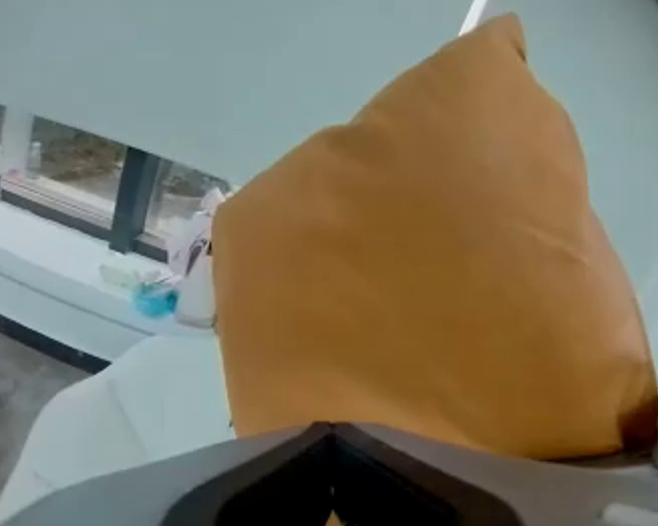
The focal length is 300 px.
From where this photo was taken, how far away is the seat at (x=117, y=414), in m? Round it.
0.55 metres
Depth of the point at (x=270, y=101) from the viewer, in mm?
843 millimetres
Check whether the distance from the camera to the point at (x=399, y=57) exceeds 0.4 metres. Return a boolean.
True
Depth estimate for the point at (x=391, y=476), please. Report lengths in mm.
71 millimetres
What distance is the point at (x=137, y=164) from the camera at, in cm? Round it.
90 centimetres
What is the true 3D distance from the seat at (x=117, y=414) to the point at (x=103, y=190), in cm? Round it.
95 centimetres
